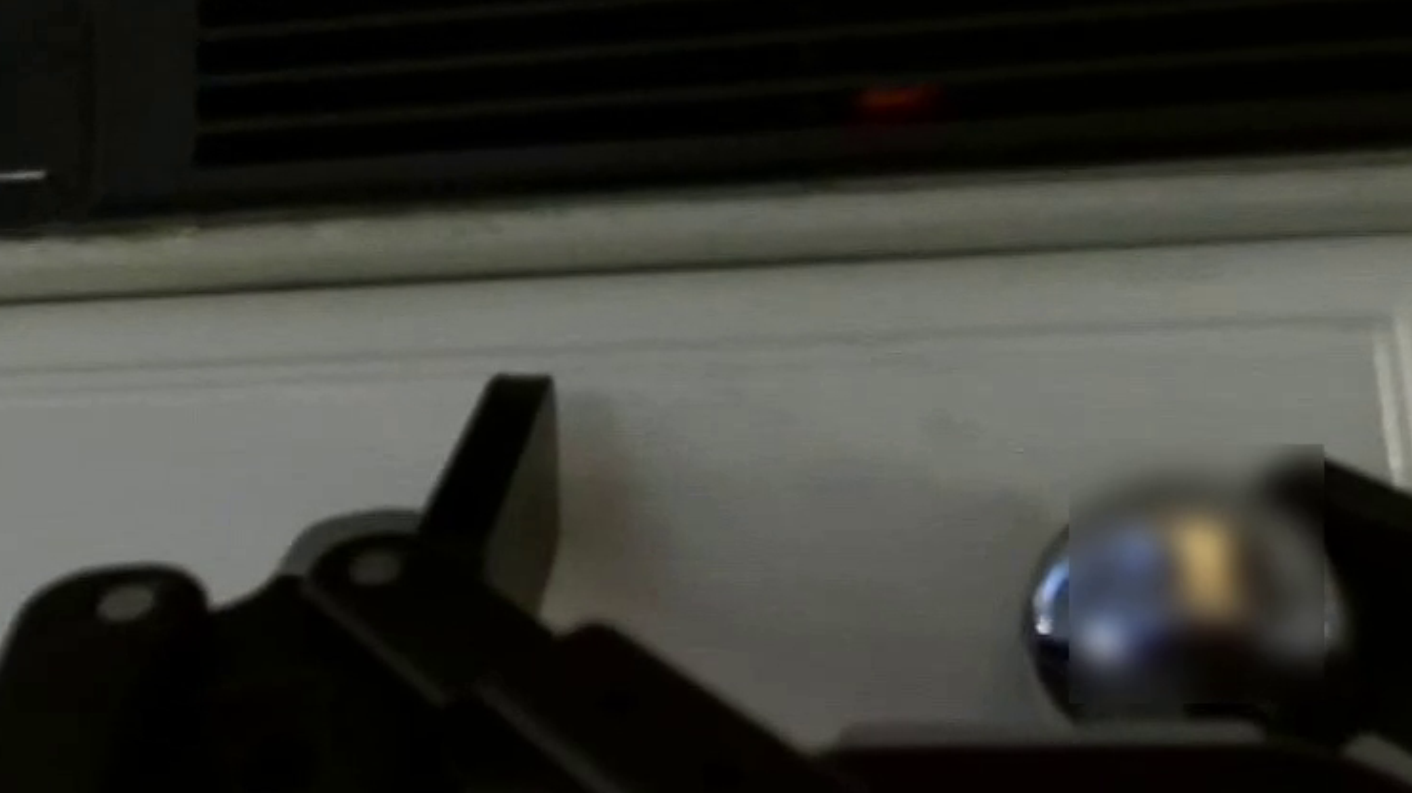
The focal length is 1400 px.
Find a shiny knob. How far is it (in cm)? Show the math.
Location: (1178, 609)
Opposite edges: (1029, 592), (1348, 605)
Size in the image = √((1348 - 1029)² + (605 - 592)²) = 319 px
Actual size ≈ 3.1 cm
Depth = focal length × actual size / size in the image = 1400 × 3.1 / 319 = 13.6 cm
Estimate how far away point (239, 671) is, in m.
0.110
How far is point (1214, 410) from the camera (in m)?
0.152
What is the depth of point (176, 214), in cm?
17.0
